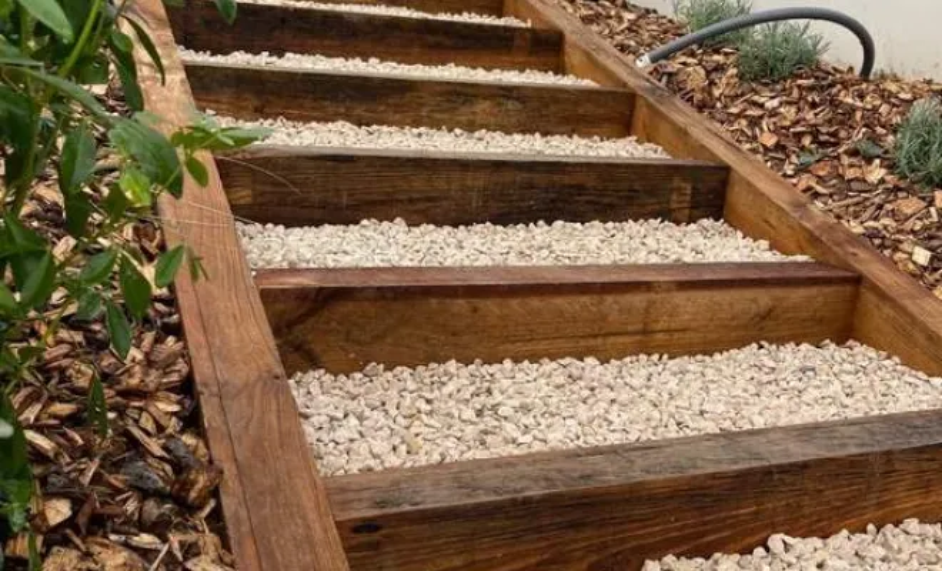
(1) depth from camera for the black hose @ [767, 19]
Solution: about 3.56 m
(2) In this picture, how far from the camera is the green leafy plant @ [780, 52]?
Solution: about 3.79 m
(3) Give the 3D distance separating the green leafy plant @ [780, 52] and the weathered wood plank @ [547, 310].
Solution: about 1.53 m
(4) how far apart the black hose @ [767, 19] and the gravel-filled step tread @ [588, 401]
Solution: about 1.45 m
